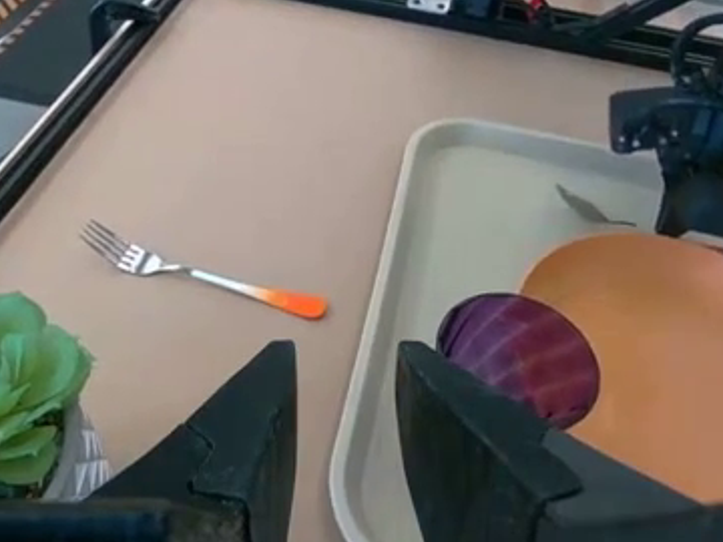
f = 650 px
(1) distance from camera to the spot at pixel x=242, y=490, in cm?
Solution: ~6.0 cm.
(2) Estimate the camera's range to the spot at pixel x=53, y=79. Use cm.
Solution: ~197.1 cm.
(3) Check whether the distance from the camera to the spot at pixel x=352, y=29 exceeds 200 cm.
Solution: No.
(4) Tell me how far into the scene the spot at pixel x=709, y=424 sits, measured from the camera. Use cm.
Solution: ~47.9 cm.
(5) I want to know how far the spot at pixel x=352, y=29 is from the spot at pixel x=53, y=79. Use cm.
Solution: ~157.5 cm.
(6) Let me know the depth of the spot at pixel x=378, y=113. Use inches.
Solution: ~26.8 in.
